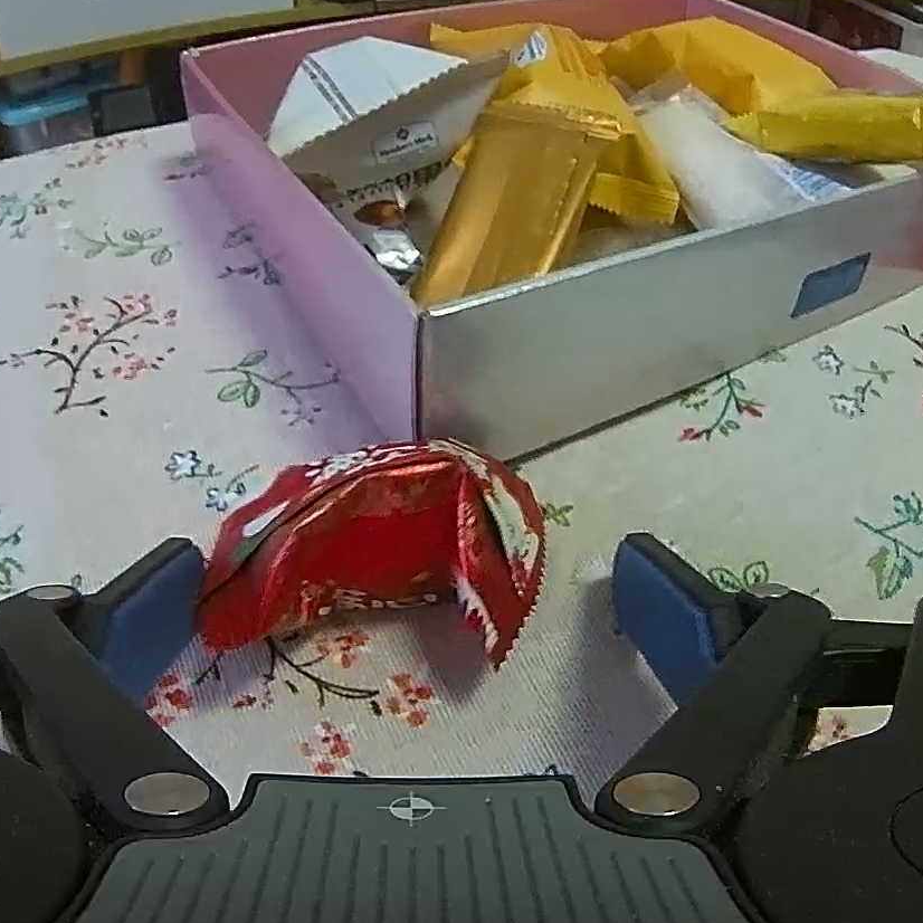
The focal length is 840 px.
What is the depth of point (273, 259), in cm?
24.4
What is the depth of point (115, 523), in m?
0.17
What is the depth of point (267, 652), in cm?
14.9
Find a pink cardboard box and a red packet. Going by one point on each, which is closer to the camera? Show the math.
Pink cardboard box: at (521, 367), depth ~ 16.7 cm
Red packet: at (421, 523), depth ~ 13.5 cm
Depths: 13.5 < 16.7
Closer: red packet
